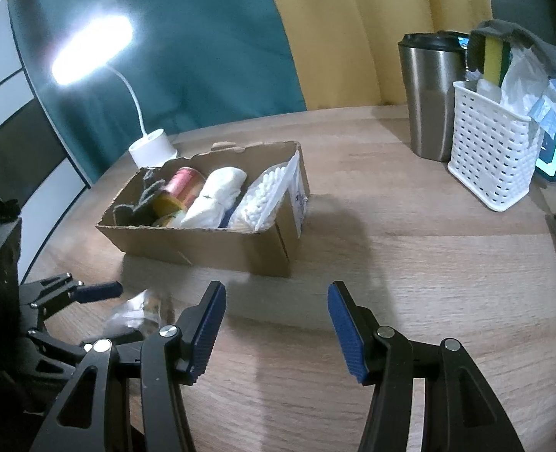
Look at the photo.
Tell me how far it is between the spot at pixel x=328, y=212 and the spot at pixel x=229, y=37. (Unit: cm)
40.4 cm
Range to the spot at pixel x=212, y=328? (Unit: cm)
9.1 cm
Out of the spot at pixel x=192, y=28 and the spot at pixel x=282, y=373, which is closer in?
The spot at pixel x=282, y=373
